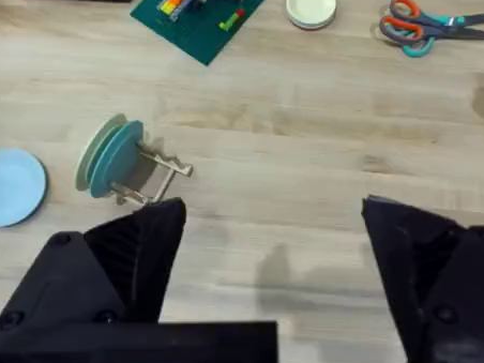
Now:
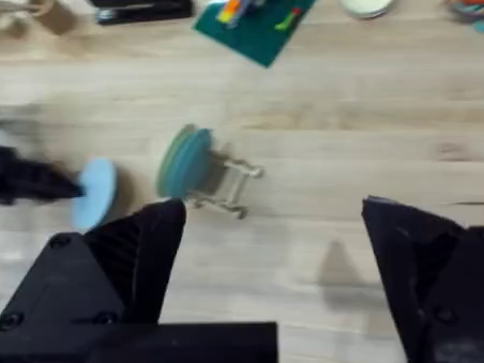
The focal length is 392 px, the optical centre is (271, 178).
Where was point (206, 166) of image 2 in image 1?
[133, 160]
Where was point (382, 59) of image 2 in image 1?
[318, 70]
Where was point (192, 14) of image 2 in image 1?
[131, 0]
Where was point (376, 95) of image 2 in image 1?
[310, 104]
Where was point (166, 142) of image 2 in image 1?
[90, 132]
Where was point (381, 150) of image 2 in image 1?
[312, 157]
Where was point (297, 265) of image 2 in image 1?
[223, 266]
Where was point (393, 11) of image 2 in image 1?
[331, 25]
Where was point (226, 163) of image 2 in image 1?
[155, 158]
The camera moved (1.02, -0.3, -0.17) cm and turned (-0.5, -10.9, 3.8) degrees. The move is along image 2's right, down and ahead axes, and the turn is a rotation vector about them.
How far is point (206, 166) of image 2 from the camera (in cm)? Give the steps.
Same point in image 1: (133, 160)
Lens distortion: small
Without the rotation = (133, 160) rotated by (0.5, 10.9, -3.8) degrees = (211, 164)
Disparity in x = 211 - 206 = 5 px, too small to triangulate
Estimated depth ≈ 57.3 cm
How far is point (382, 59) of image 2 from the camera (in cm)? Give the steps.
Same point in image 1: (318, 70)
Lens distortion: small
Without the rotation = (318, 70) rotated by (0.5, 10.9, -3.8) degrees = (389, 56)
Disparity in x = 389 - 382 = 7 px, too small to triangulate
Estimated depth ≈ 59.6 cm
